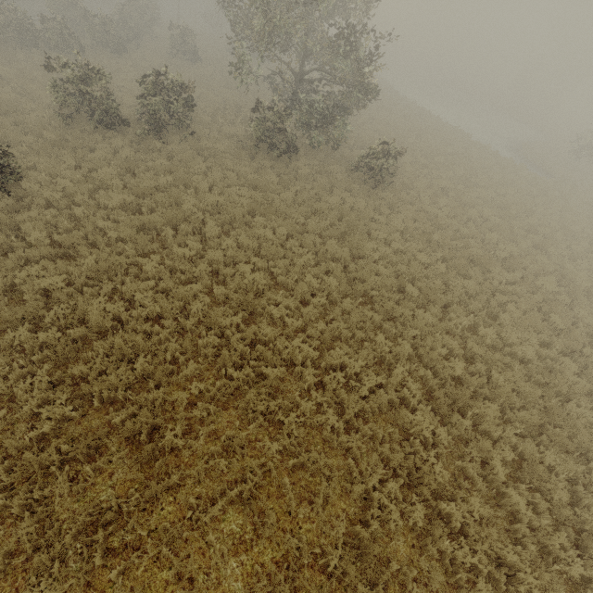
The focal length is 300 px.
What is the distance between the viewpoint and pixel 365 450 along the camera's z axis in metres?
6.67

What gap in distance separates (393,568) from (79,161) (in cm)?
1617

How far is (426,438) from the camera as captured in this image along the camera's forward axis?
23.0ft

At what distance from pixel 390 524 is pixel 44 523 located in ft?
19.6

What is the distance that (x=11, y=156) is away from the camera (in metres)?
9.48

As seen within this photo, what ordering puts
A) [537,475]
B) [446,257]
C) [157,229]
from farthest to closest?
[446,257] > [157,229] > [537,475]

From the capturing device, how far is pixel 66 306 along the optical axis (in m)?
7.35

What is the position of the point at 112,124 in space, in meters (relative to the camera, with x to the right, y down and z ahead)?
(-8.95, -8.36, 14.42)

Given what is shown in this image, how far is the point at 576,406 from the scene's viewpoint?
28.4ft

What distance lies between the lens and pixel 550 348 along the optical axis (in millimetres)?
10281

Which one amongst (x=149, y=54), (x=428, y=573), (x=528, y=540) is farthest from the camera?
(x=149, y=54)

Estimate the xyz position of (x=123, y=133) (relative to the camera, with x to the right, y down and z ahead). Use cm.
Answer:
(-844, -794, 1448)

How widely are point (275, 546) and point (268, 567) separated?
572 mm

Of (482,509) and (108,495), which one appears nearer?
(108,495)

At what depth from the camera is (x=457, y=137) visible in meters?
27.3

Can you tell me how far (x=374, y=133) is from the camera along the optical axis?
76.9ft

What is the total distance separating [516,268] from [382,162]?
26.6 ft

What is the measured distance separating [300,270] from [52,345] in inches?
270

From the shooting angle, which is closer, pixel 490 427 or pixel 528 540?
pixel 528 540

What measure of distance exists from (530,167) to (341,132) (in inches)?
920

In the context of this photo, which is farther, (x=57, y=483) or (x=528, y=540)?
(x=528, y=540)
